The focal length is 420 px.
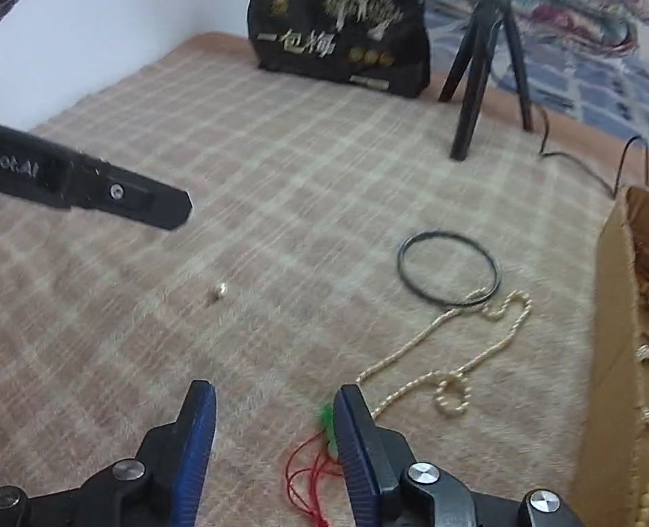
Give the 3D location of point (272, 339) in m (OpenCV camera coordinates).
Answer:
(-0.028, 0.042, 0.228)

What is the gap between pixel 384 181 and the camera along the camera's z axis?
338mm

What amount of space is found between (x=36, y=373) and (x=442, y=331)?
0.806 ft

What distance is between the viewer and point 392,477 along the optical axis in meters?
0.076

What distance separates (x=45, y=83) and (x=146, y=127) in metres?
0.206

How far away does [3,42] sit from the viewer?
35.3cm

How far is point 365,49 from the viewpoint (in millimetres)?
449

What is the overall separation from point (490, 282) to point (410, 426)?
117mm

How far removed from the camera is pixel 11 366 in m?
0.205

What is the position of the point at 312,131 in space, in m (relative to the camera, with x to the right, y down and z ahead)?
(-0.009, -0.130, 0.398)

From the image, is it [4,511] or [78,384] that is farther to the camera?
[78,384]

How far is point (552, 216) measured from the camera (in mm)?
314

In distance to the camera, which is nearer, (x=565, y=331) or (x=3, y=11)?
(x=3, y=11)

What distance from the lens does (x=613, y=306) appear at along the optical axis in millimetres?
205

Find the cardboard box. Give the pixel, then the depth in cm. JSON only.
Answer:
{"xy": [613, 354], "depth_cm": 18.1}

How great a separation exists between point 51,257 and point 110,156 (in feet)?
0.459

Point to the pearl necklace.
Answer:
(443, 354)

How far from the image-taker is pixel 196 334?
0.751ft

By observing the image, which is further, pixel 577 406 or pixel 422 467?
pixel 577 406
